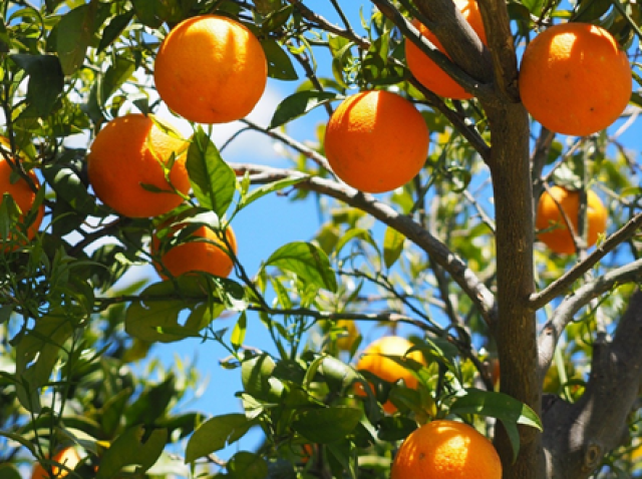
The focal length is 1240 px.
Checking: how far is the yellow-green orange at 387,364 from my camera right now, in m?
approx. 1.140 m

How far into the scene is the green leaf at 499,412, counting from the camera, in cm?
approx. 87.8 cm

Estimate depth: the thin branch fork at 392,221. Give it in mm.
approx. 1063 mm

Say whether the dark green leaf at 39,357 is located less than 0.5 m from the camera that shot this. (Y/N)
N

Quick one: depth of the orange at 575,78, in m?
approx. 0.806 m

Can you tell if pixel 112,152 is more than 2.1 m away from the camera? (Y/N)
N

